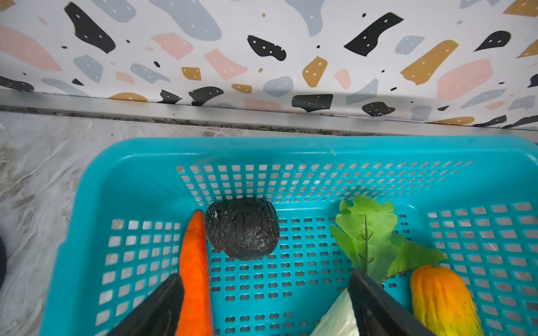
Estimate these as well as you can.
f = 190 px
Measured left/right from the fingertips, the dark eggplant at (241, 228) sits 1.9 cm to the left.
The arm brings its fingertips to the teal basket at (87, 203) by translating the gripper 10.8 cm to the left, 2.2 cm up and 3.6 cm forward.
Seen from the wrist camera, the orange carrot at (193, 262) is offset from the fingertips by 6.8 cm to the left.
Only counting the approach direction, the orange carrot at (193, 262) is forward of the fingertip plane by 6.9 cm.
